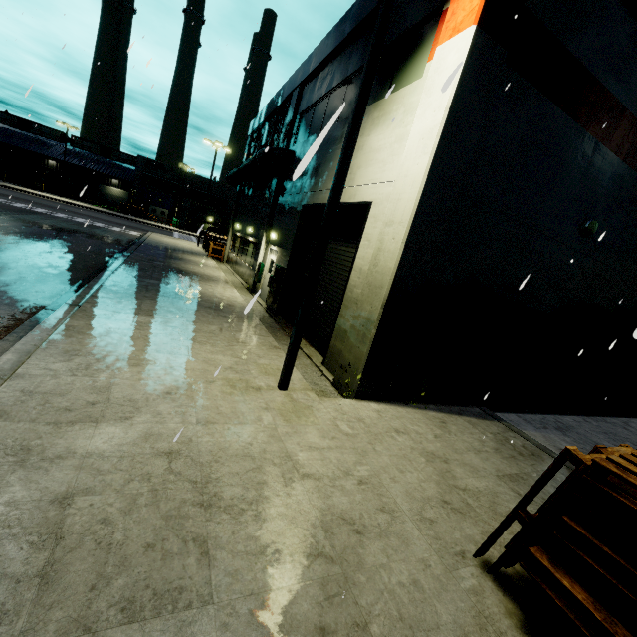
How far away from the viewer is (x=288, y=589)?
2.86 m

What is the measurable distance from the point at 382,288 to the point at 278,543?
4932 millimetres

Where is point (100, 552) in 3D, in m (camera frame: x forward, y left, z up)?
(2.72, 1.87, -2.00)

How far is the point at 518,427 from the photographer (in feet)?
28.6

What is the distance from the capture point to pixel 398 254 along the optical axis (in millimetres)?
6516

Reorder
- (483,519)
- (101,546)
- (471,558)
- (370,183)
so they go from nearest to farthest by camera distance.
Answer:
(101,546)
(471,558)
(483,519)
(370,183)

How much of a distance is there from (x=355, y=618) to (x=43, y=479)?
3300 mm

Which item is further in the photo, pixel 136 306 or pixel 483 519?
pixel 136 306

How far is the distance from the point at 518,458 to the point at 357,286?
5.08m

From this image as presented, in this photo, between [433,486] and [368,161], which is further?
[368,161]

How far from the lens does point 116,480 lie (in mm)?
3455

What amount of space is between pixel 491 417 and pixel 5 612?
30.3 feet

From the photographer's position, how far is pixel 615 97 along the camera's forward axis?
309 inches

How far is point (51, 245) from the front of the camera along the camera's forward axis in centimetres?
1513

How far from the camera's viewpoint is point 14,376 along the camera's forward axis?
15.3ft

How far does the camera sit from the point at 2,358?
16.2 feet

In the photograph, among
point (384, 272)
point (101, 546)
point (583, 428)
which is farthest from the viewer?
point (583, 428)

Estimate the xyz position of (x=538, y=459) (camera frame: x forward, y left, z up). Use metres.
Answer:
(6.83, -4.73, -3.02)

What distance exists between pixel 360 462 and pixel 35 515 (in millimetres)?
3871

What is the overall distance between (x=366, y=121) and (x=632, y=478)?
9.42m

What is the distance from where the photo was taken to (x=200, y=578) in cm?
274

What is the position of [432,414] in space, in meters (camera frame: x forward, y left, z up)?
(7.57, -2.71, -2.28)

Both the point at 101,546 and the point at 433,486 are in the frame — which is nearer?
the point at 101,546
